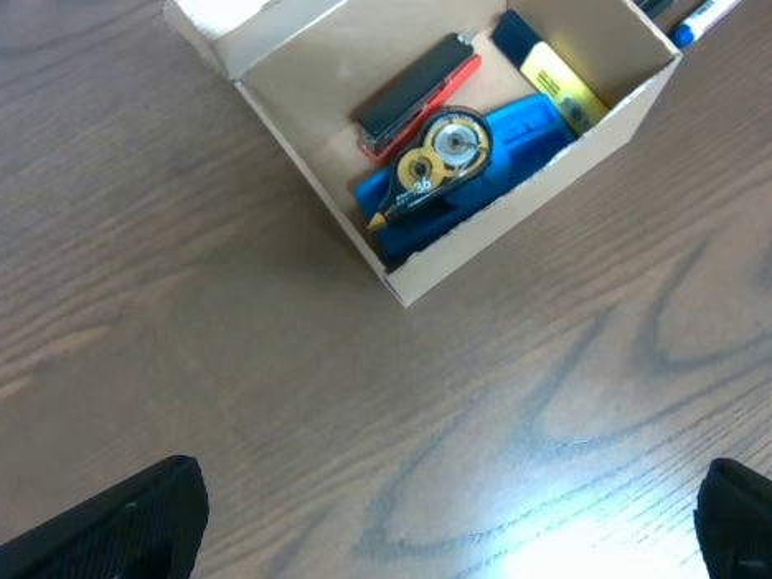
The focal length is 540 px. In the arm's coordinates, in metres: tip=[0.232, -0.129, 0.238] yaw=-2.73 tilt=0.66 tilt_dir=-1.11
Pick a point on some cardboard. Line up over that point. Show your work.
Cardboard: pixel (307, 55)
Where the gripper would land: (457, 430)
Offset right in the picture: about -0.086 m
Offset up in the picture: about 0.209 m
Picture right, in the arm's axes = (cos(yaw), sin(yaw)) = (cos(-2.73), sin(-2.73)) = (-0.916, -0.400)
Picture up, in the arm's axes = (-sin(yaw), cos(yaw)) = (0.400, -0.916)
Move = offset right * picture right + offset up * picture up = -0.086 * (-0.916, -0.400) + 0.209 * (0.400, -0.916) = (0.162, -0.157) m
New position = tip + move = (0.232, -0.129) + (0.162, -0.157) = (0.394, -0.286) m
Distance to move = sqrt(0.162^2 + (-0.157)^2) = 0.226 m
Lined up already (within 0.02 m)? 0.226 >= 0.02, so no
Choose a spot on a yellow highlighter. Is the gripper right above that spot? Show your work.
Yellow highlighter: pixel (550, 75)
Where the gripper would land: (457, 430)
Offset right in the picture: about 0.060 m
Offset up in the picture: about 0.232 m
Picture right, in the arm's axes = (cos(yaw), sin(yaw)) = (cos(-2.73), sin(-2.73)) = (-0.916, -0.400)
Picture up, in the arm's axes = (-sin(yaw), cos(yaw)) = (0.400, -0.916)
Move = offset right * picture right + offset up * picture up = 0.060 * (-0.916, -0.400) + 0.232 * (0.400, -0.916) = (0.038, -0.237) m
New position = tip + move = (0.232, -0.129) + (0.038, -0.237) = (0.270, -0.366) m
Distance to move = sqrt(0.038^2 + (-0.237)^2) = 0.240 m
Lined up (within 0.02 m)? 0.240 >= 0.02, so no
